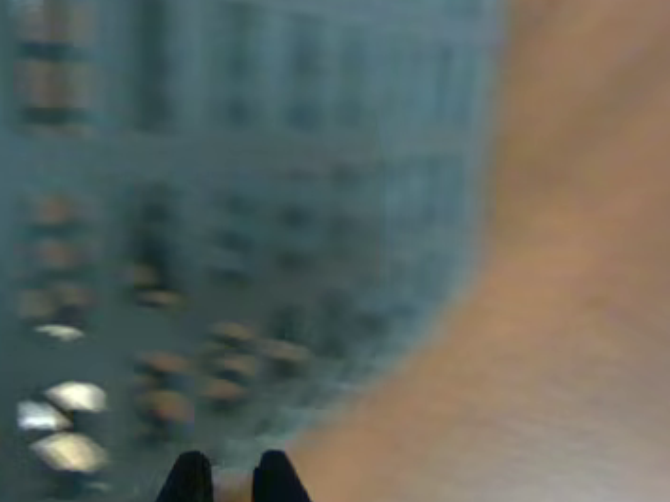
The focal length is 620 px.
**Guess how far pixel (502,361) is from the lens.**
0.287 m

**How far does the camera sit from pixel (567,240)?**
0.261 m

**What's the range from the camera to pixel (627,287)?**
0.249 m

